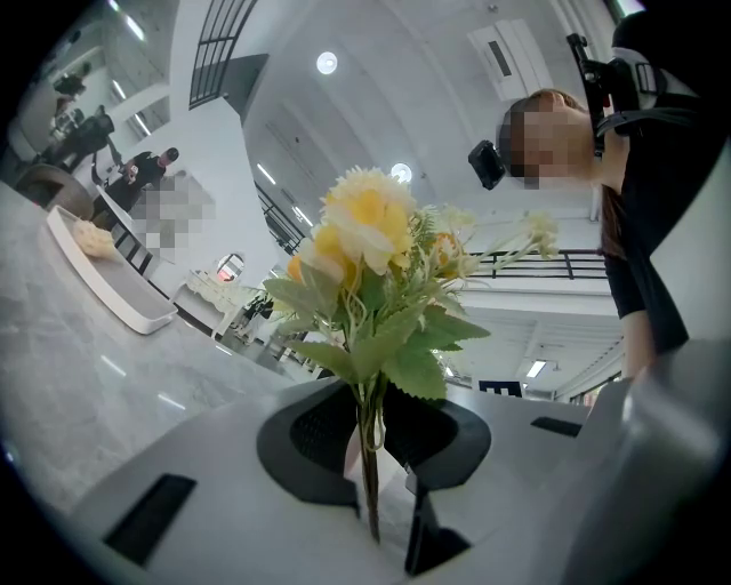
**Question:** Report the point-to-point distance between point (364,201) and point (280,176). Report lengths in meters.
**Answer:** 6.40 metres.

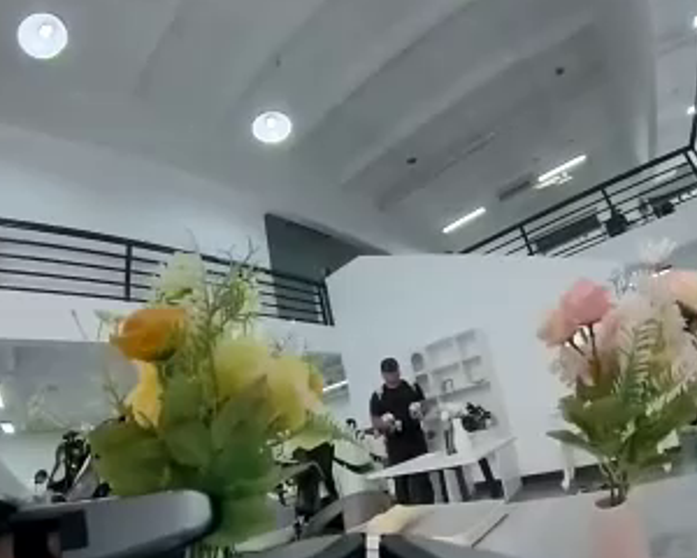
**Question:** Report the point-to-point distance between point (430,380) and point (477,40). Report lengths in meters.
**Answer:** 4.30 metres.

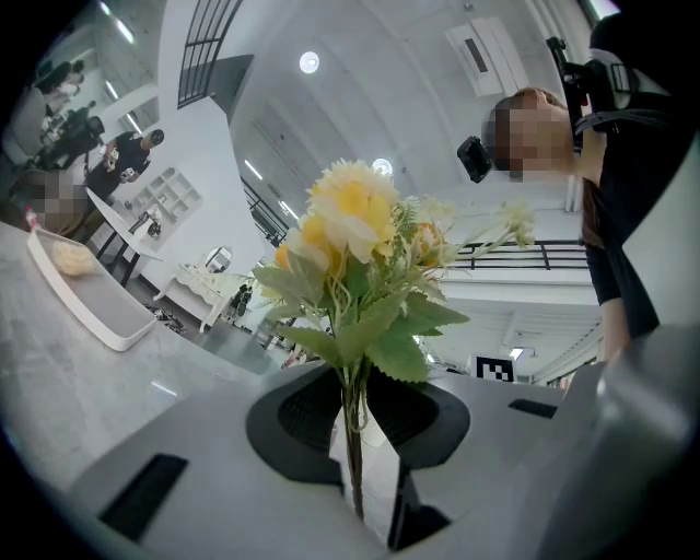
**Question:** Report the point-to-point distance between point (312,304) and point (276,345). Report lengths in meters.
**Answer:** 5.87 metres.

